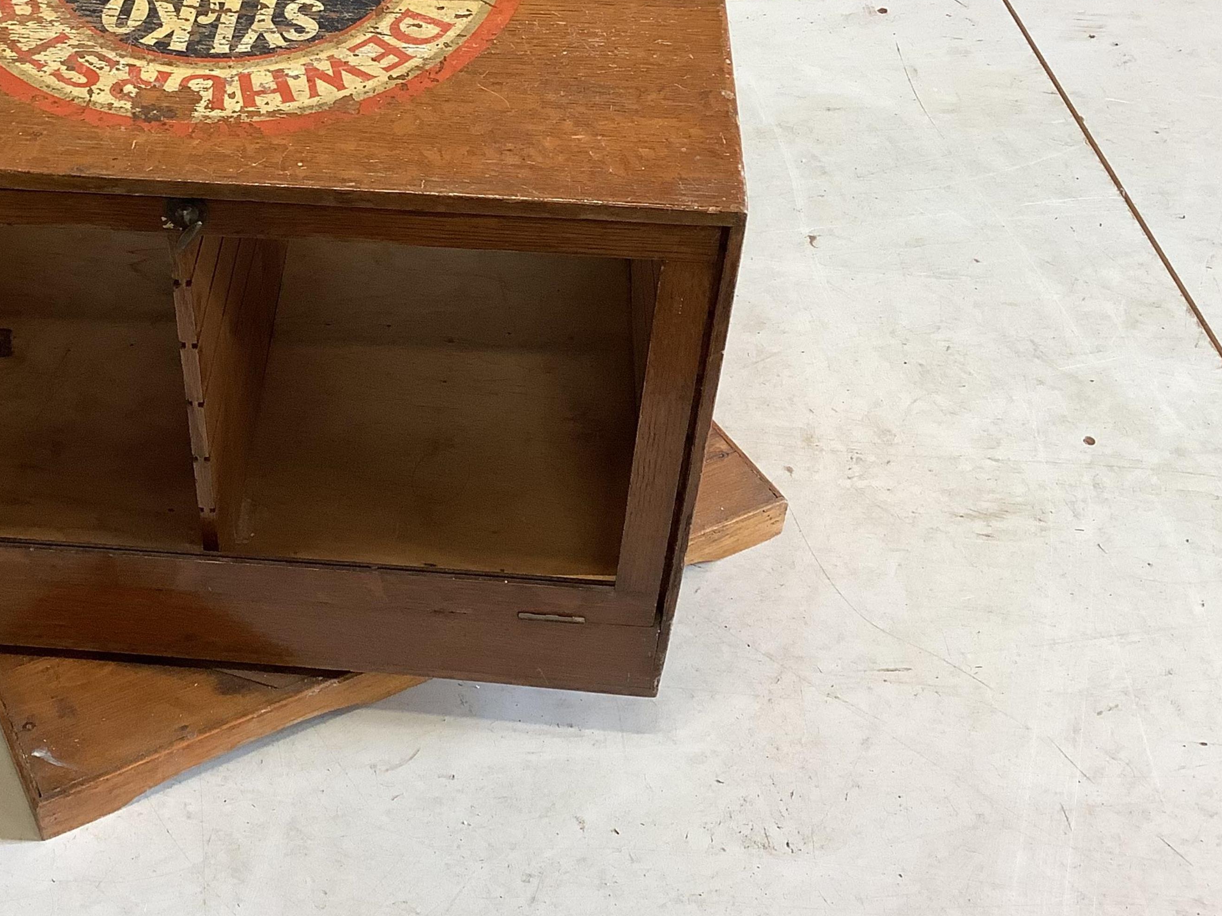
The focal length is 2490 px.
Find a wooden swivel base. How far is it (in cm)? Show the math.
Pixel: (230, 707)
Edge pixels: (12, 759), (786, 501)
Apparent size = √((786 − 12)² + (759 − 501)²) = 816 px
True size ≈ 34.3 cm
Distance = focal length × true size ÷ apparent size = 2490 × 34.3 ÷ 816 = 104.7 cm
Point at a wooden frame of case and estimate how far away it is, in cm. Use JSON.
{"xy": [217, 369], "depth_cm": 99.2}
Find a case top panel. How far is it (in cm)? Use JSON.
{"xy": [234, 2], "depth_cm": 97.9}
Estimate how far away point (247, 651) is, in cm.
104.8
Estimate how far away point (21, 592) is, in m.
1.038
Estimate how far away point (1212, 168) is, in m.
1.372
